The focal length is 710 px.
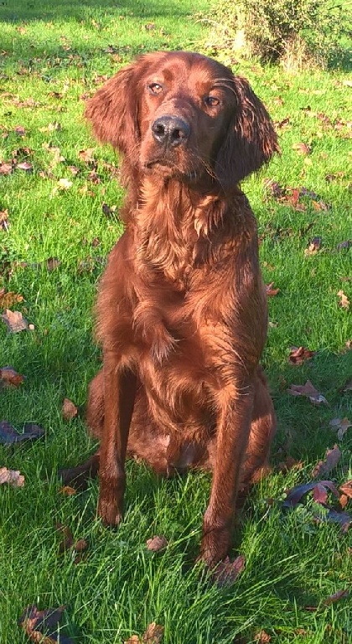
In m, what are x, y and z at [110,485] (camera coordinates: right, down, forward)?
(-0.26, 0.64, 2.77)

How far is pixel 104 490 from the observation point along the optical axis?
278 cm

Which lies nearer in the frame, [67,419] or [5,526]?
[5,526]

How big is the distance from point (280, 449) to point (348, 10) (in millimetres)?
12237

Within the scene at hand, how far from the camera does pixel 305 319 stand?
4.30 m

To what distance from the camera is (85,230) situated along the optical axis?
15.7ft

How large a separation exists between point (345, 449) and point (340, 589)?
3.16 ft

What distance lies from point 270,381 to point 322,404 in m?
0.33

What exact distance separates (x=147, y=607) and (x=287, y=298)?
2633mm

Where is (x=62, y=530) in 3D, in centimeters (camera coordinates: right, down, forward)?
(-40, 74, 250)

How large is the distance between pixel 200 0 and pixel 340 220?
56.4 feet

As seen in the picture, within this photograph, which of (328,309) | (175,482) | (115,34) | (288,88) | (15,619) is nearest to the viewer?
(15,619)

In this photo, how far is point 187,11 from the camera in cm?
1820

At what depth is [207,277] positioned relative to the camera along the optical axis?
2688 millimetres

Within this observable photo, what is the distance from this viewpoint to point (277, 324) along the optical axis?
4.28 metres

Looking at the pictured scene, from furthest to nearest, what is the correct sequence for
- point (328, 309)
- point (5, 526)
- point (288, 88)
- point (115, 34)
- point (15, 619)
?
point (115, 34) → point (288, 88) → point (328, 309) → point (5, 526) → point (15, 619)

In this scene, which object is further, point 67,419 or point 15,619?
point 67,419

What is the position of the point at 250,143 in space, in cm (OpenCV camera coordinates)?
(29, -71, 280)

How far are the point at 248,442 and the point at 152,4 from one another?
18192 mm

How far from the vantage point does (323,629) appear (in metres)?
2.21

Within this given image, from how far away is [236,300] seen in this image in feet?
8.77

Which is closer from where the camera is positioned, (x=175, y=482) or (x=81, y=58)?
(x=175, y=482)

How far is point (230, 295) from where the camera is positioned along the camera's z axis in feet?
8.73
